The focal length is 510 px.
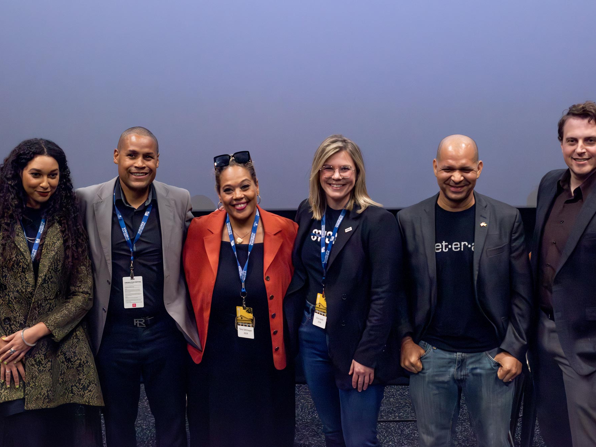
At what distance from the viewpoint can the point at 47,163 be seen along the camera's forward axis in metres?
2.12

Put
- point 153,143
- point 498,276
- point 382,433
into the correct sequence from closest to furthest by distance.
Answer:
1. point 498,276
2. point 153,143
3. point 382,433

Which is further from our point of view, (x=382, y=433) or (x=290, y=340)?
(x=382, y=433)

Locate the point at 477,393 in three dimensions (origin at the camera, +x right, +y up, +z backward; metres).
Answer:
(0.71, -0.67, -1.98)

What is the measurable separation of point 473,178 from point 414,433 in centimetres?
191

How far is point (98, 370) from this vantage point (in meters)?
2.25

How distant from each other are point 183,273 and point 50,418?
827mm

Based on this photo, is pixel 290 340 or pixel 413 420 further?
pixel 413 420

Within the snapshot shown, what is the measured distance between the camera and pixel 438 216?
6.77ft

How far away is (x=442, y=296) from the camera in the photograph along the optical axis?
6.59 ft

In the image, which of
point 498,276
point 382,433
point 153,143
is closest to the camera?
point 498,276

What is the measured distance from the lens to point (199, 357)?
88.2 inches

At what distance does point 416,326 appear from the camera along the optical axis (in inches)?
80.8

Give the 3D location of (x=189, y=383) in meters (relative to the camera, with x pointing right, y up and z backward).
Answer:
(-0.49, -0.72, -2.30)

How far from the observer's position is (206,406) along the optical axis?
2.27 metres

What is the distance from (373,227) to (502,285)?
1.80 feet

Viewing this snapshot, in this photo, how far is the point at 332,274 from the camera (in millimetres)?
2066

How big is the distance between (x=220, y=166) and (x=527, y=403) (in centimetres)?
180

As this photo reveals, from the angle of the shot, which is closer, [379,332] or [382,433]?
[379,332]

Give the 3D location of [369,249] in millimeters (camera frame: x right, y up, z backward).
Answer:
(288, -105, -2048)

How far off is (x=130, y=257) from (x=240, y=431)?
2.95 feet

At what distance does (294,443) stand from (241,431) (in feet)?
2.46

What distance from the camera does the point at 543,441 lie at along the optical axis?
2913mm
